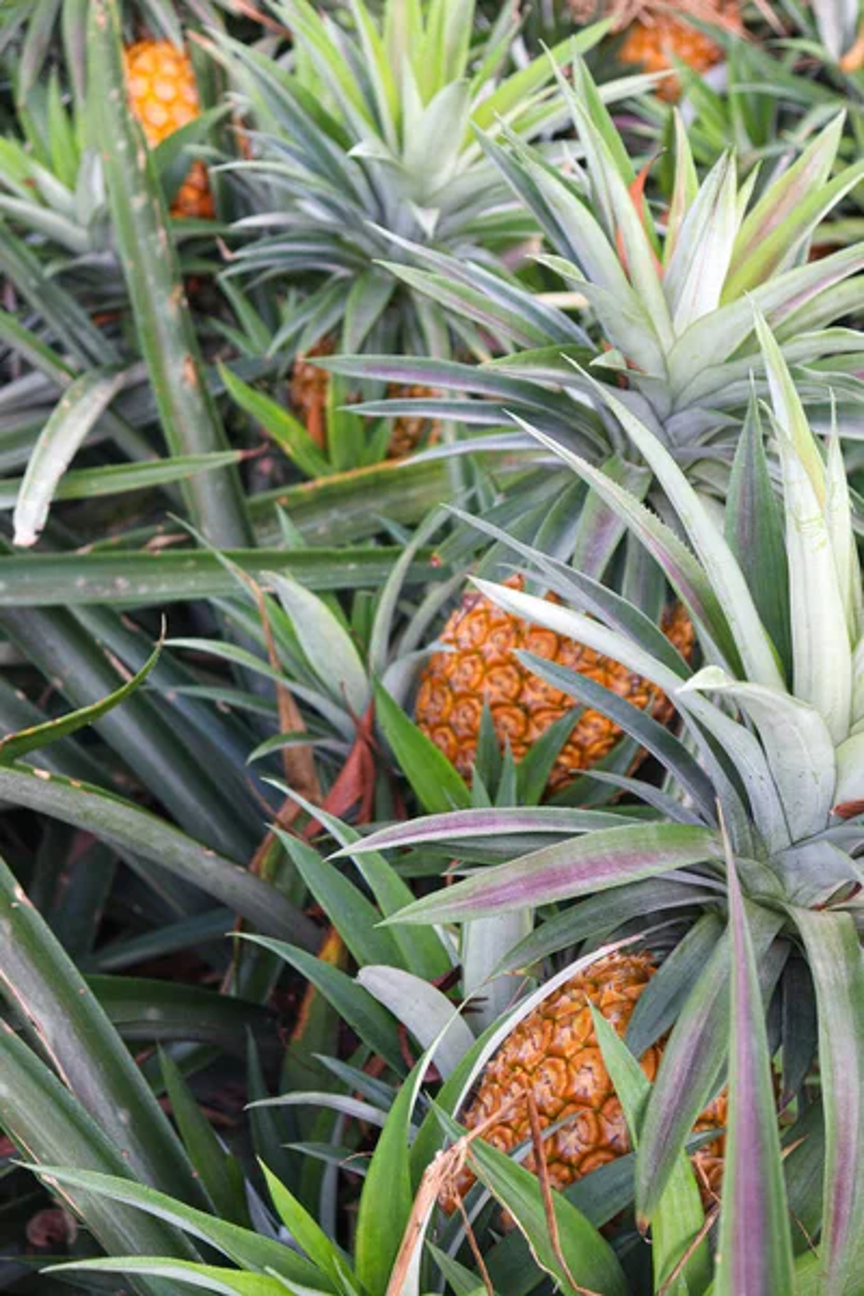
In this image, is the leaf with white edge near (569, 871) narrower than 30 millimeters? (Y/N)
Y
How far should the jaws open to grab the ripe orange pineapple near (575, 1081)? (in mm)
102
